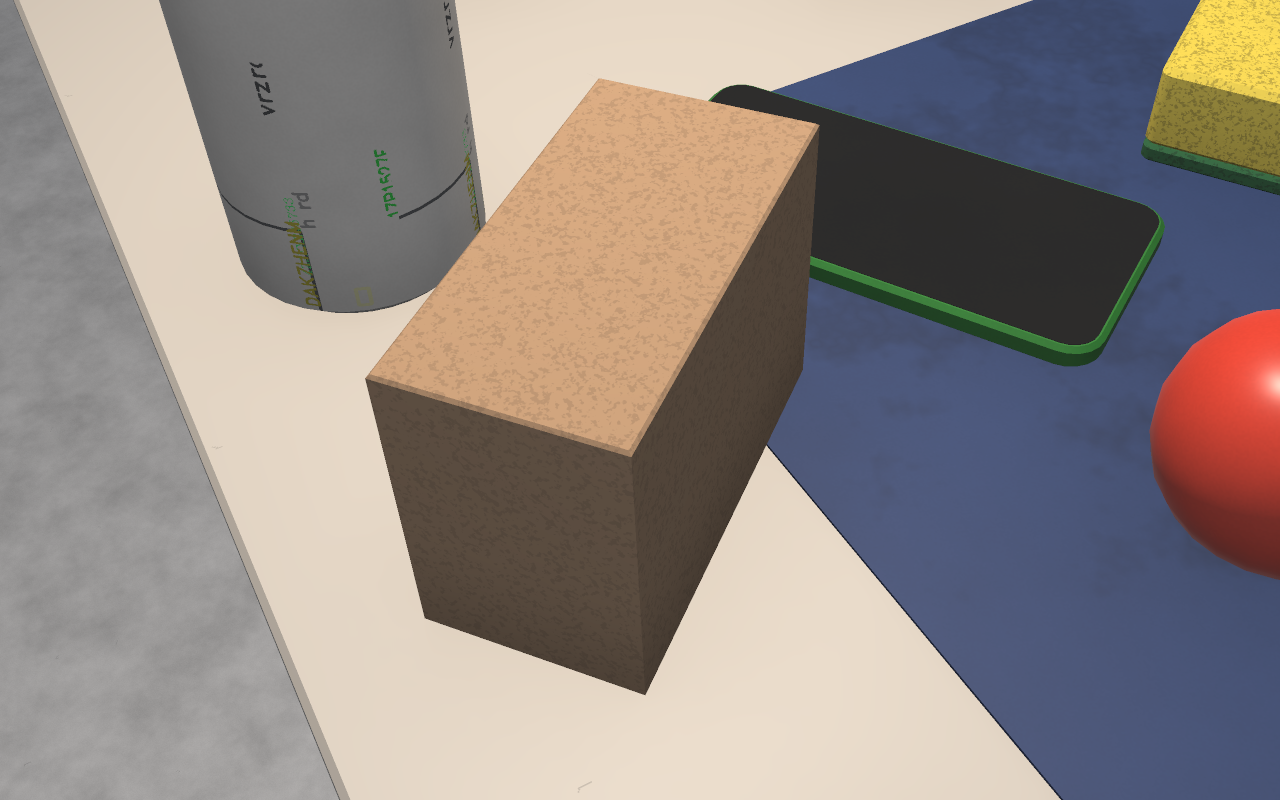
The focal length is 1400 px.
The estimated depth of the phone at (x=968, y=235) from the camera is 43.0 cm.
Measured point to point, the box at (x=602, y=378) and the phone at (x=968, y=235) are 18.8 cm apart.
Measured from the camera, the farther of the surface at (x=259, y=31) and the surface at (x=556, y=543) is the surface at (x=259, y=31).
The distance separating the surface at (x=521, y=102) and the surface at (x=1107, y=306) is roughly 21.9 cm.
Going straight from the surface at (x=556, y=543) to the surface at (x=826, y=778) covers 8.2 cm.
Of the surface at (x=1107, y=306) and the box at (x=602, y=378), the shallower in depth is the box at (x=602, y=378).
